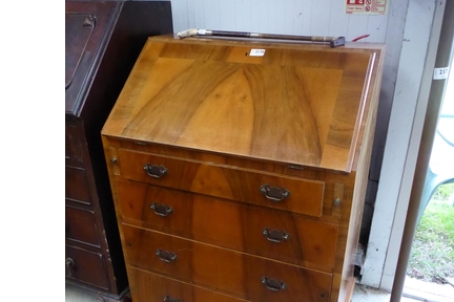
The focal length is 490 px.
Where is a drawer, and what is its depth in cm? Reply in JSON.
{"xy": [230, 224], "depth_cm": 142.2}
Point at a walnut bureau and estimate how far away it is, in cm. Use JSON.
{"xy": [244, 190], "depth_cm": 134.7}
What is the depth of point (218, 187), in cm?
137.4
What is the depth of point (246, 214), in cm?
138.7
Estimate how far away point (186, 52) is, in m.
1.487
